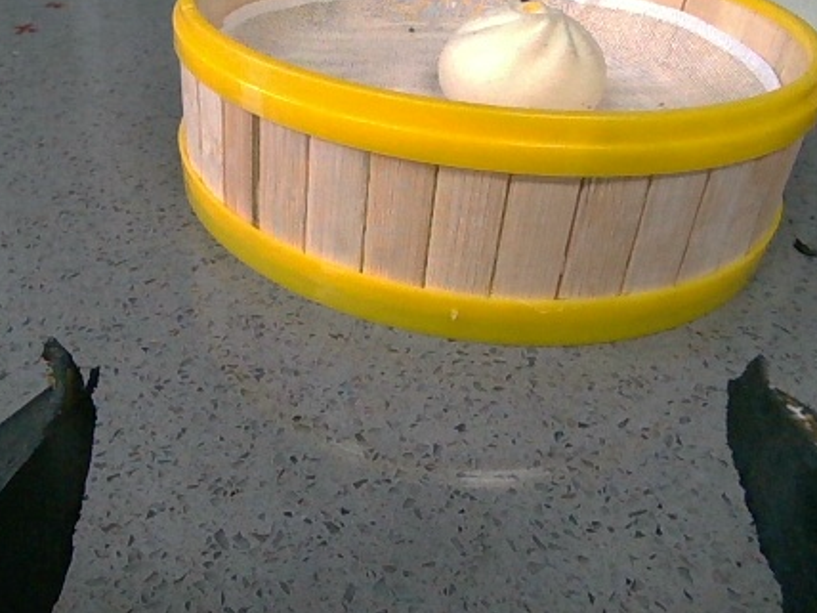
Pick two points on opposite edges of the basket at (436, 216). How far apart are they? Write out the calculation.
Real size ≈ 17.9 cm
Edge pixels: (184, 112), (791, 164)
Apparent size = √((791 - 184)² + (164 - 112)²) = 609 px
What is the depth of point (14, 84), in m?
0.35
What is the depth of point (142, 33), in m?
0.43
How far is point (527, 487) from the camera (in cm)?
17.2
